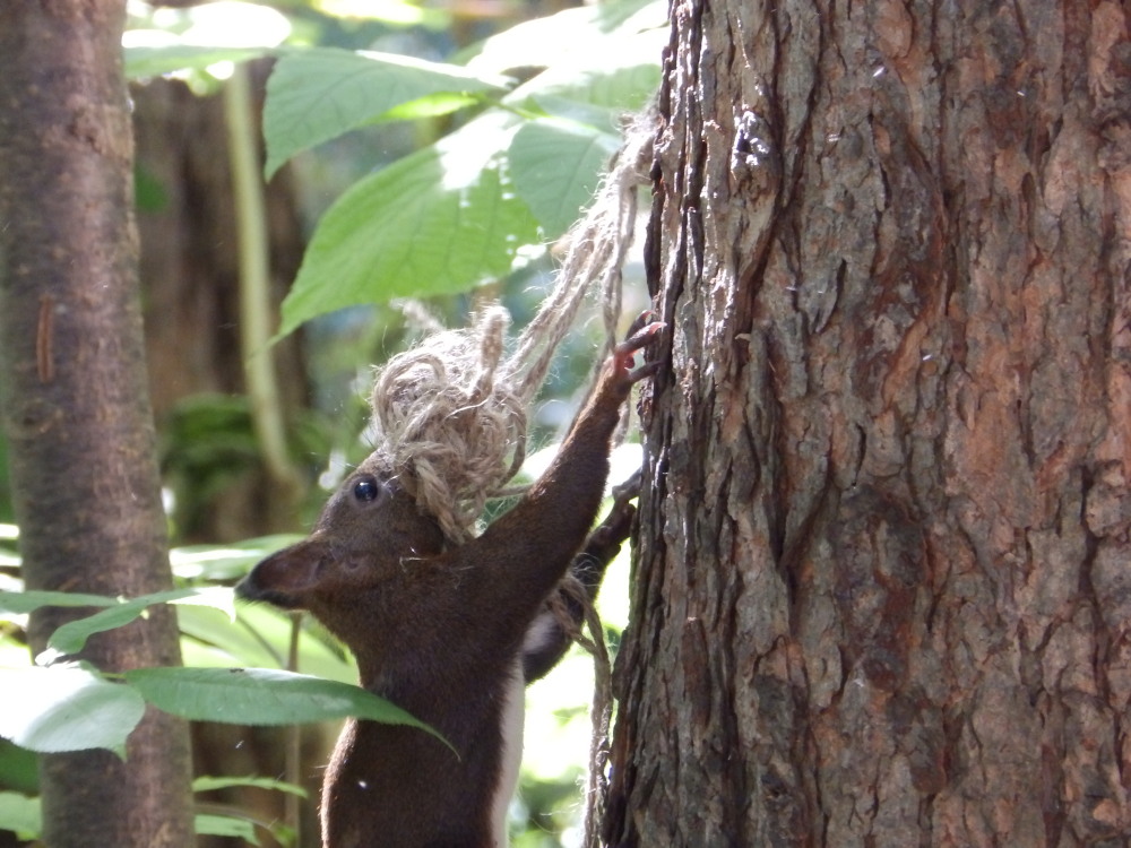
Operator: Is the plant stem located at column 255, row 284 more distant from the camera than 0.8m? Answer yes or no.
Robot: Yes
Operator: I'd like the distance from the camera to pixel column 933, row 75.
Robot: 0.646m
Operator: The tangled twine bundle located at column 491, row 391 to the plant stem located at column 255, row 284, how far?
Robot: 0.813m
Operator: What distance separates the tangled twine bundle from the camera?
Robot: 0.813m
